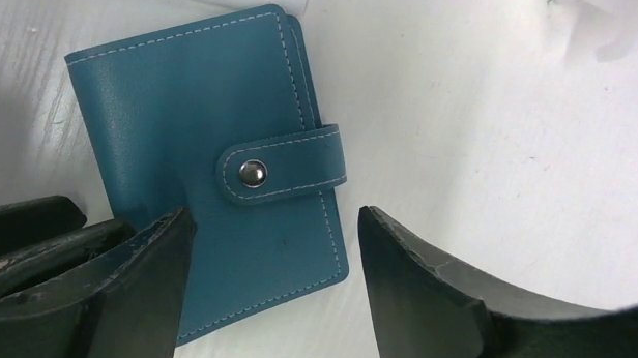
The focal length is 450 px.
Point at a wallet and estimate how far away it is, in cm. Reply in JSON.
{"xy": [214, 144], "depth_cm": 14.9}
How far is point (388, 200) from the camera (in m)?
0.18
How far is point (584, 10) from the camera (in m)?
0.19
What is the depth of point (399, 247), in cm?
10.4
